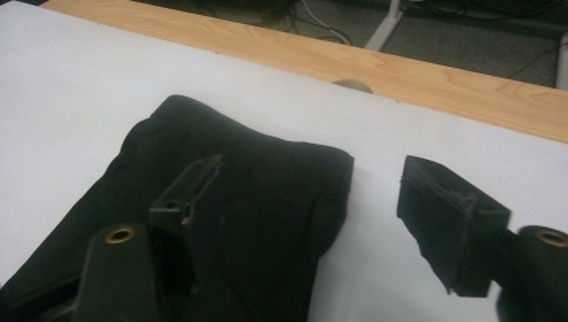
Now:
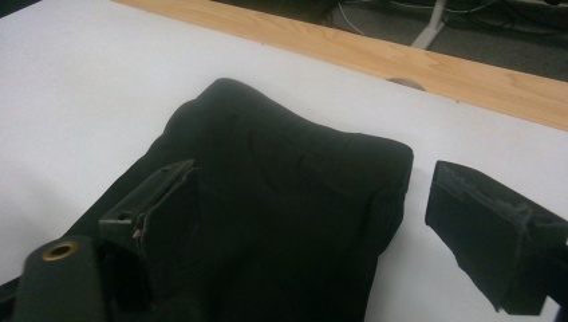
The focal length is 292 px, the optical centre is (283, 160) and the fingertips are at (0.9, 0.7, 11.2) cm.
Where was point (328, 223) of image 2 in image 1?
[277, 229]
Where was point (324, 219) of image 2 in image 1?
[273, 225]
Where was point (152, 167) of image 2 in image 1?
[109, 189]
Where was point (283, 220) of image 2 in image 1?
[236, 230]
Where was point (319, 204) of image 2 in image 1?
[268, 212]
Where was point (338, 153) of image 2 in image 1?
[283, 163]
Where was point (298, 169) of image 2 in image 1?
[248, 180]
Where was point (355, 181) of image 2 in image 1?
[300, 188]
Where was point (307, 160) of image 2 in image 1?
[256, 171]
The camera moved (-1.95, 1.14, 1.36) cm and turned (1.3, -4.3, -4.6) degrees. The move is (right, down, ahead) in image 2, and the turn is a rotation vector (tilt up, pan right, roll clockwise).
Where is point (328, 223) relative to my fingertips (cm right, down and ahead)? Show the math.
In image 1: (277, 229)
Lens distortion: small
Corrected for the turn = (277, 229) rotated by (-1.3, 4.3, 4.6) degrees = (293, 236)
Parallax in x = 293 − 328 = -35 px
Pixels from centre = 293 − 283 = 10 px
Depth = (focal length × move right − pixels from centre × move ahead) ÷ parallax = (292 × (-1.95) − 10 × 1.36) ÷ (-35) = (-569.4 − 13.6) ÷ (-35) = -583 ÷ (-35) = 16.7 cm
Right of the camera = (x − centre x) × depth ÷ focal length = (328 − 283) × 16.7 ÷ 292 = 2.6 cm
Down from the camera = (y − centre y) × depth ÷ focal length = (223 − 160) × 16.7 ÷ 292 = 3.6 cm
Offset = (right, down, depth) − fingertips = (2.6, 3.6, 16.7) − (0.9, 0.7, 11.2) = (1.7, 2.9, 5.5) cm
Between the fingers? no
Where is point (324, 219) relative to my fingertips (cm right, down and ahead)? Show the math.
In image 1: (273, 225)
Lens distortion: small
Corrected for the turn = (273, 225) rotated by (-1.3, 4.3, 4.6) degrees = (289, 232)
Parallax in x = 289 − 324 = -35 px
Pixels from centre = 289 − 283 = 6 px
Depth = (focal length × move right − pixels from centre × move ahead) ÷ parallax = (292 × (-1.95) − 6 × 1.36) ÷ (-35) = (-569.4 − 8.16) ÷ (-35) = -577.56 ÷ (-35) = 16.5 cm
Right of the camera = (x − centre x) × depth ÷ focal length = (324 − 283) × 16.5 ÷ 292 = 2.3 cm
Down from the camera = (y − centre y) × depth ÷ focal length = (219 − 160) × 16.5 ÷ 292 = 3.3 cm
Offset = (right, down, depth) − fingertips = (2.3, 3.3, 16.5) − (0.9, 0.7, 11.2) = (1.4, 2.6, 5.3) cm
Between the fingers? no
